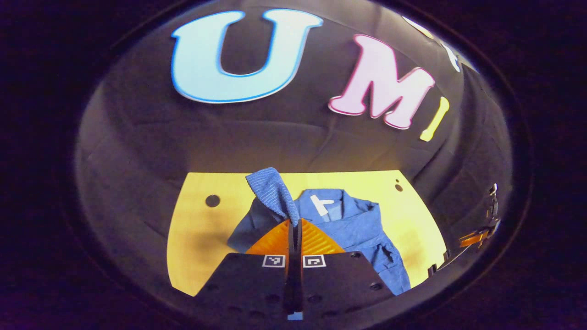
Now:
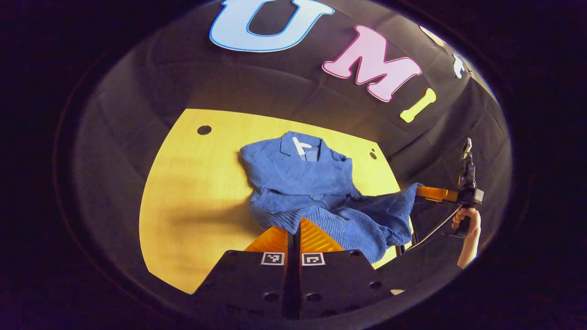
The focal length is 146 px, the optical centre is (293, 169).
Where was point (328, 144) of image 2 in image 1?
[350, 192]
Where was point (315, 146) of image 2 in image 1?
[338, 200]
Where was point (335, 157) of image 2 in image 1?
[361, 207]
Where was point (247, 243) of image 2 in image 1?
hidden
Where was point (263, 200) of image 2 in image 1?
hidden
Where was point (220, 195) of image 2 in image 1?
hidden
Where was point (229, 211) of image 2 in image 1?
hidden
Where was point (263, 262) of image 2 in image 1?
on the gripper
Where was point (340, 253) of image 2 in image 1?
on the gripper
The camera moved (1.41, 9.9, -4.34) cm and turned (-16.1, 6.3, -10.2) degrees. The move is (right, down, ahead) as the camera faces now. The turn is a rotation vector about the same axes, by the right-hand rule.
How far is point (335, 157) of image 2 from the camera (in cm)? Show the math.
In image 1: (361, 207)
Lens distortion: too large to triangulate
Estimated depth ~ 58.4 cm
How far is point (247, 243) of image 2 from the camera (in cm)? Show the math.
In image 1: hidden, so can't triangulate
Estimated depth ~ 32.5 cm
